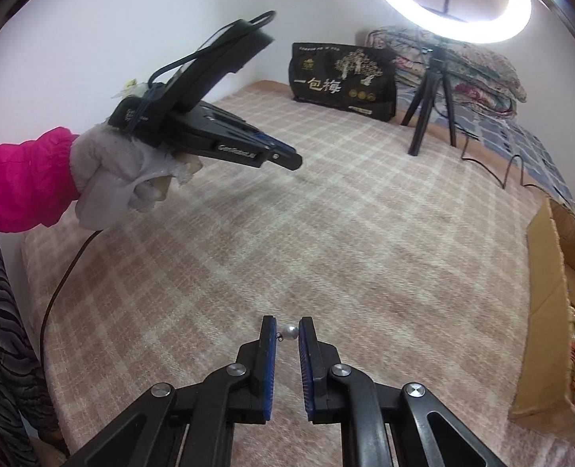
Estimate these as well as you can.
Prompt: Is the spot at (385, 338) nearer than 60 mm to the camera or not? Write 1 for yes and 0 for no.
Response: 0

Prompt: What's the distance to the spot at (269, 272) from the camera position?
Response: About 190 mm

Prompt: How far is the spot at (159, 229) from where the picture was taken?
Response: About 233 mm

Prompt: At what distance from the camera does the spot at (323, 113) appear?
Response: About 445 mm

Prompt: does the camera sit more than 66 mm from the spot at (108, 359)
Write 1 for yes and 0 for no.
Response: 1

